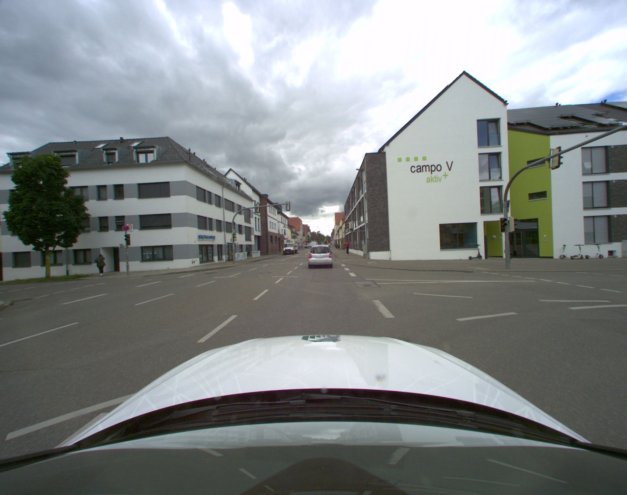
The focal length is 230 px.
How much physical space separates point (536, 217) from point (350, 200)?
23.8 meters

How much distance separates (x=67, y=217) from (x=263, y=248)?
27126 mm

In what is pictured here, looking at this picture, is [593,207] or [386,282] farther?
[593,207]

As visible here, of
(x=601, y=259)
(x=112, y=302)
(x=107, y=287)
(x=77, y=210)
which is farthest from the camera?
(x=77, y=210)

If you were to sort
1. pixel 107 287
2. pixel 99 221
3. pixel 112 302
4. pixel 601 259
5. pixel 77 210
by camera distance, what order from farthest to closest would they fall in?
pixel 99 221 > pixel 77 210 > pixel 601 259 > pixel 107 287 > pixel 112 302

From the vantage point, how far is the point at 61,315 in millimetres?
6045

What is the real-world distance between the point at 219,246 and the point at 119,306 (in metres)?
20.9

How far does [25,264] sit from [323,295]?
98.3 ft

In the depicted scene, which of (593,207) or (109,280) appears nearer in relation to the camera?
(109,280)

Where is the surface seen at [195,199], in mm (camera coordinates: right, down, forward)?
(-11482, -4315, 21926)

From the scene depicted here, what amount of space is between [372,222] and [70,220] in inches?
936

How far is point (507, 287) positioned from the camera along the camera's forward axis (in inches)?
300

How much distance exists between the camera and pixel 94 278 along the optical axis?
56.2 feet

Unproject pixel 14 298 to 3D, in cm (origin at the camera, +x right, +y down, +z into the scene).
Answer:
(-1325, 227, 1026)

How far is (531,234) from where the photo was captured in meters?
24.4

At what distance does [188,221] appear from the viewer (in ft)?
68.0

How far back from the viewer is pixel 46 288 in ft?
41.0

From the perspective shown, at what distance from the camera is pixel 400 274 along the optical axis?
11847 mm

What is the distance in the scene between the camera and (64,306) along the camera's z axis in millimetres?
7458

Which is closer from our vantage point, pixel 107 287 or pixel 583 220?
pixel 107 287

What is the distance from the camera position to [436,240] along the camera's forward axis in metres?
20.5

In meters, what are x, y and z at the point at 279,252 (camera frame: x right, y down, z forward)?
(-8.63, 1.34, 52.43)

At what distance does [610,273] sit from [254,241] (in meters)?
36.8
